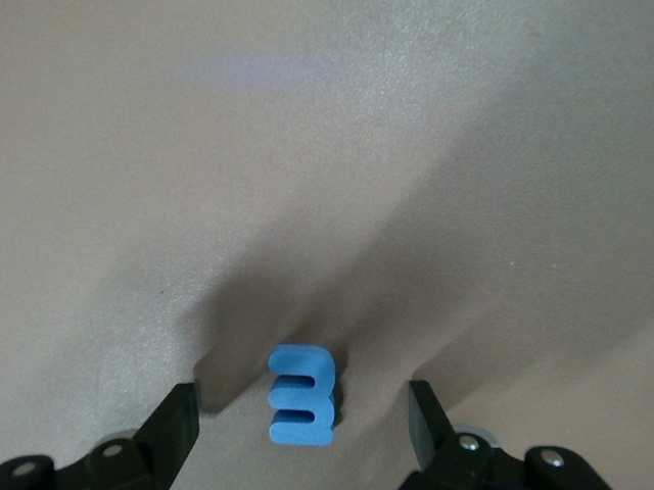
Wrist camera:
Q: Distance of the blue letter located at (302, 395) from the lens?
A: 5.6 inches.
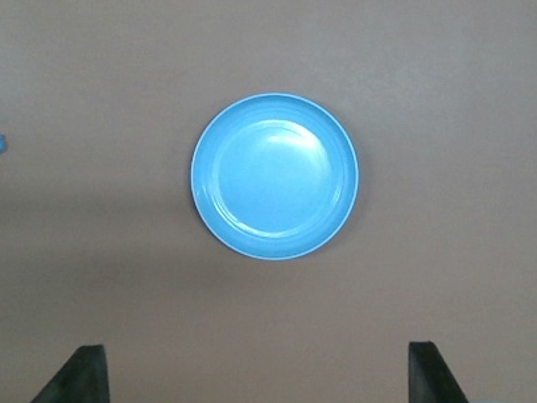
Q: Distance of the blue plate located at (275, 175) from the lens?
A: 24.4 inches.
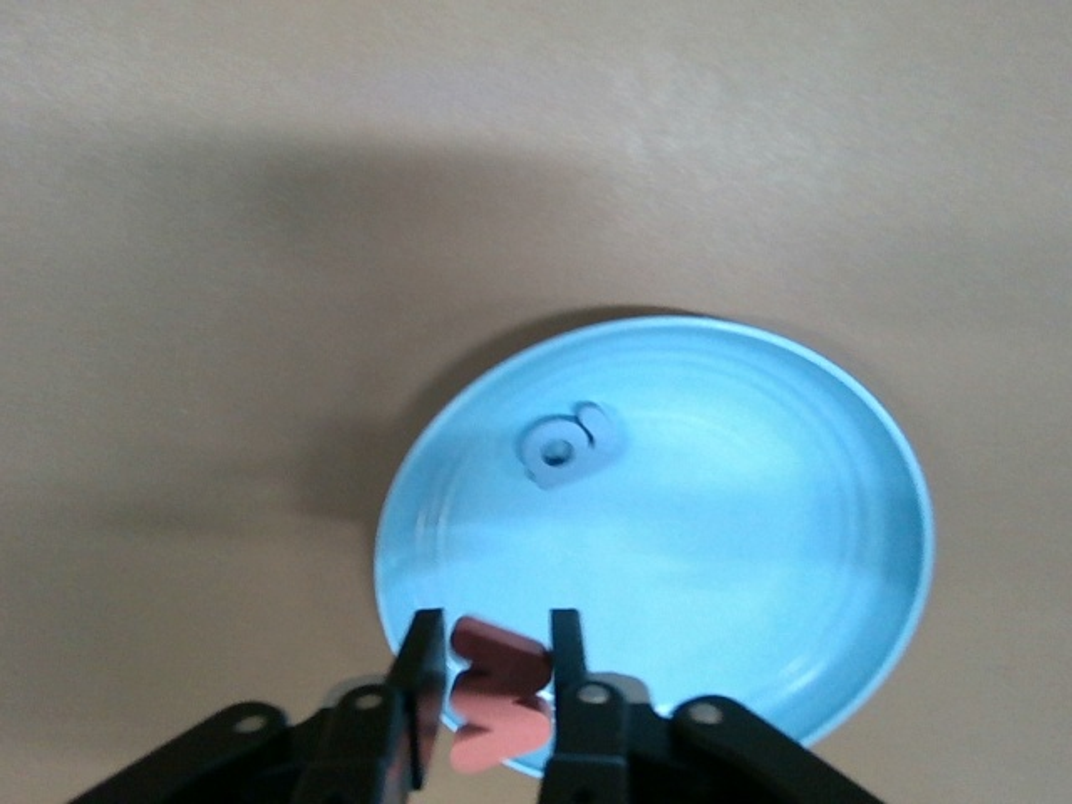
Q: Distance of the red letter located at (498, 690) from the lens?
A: 5.7 inches.
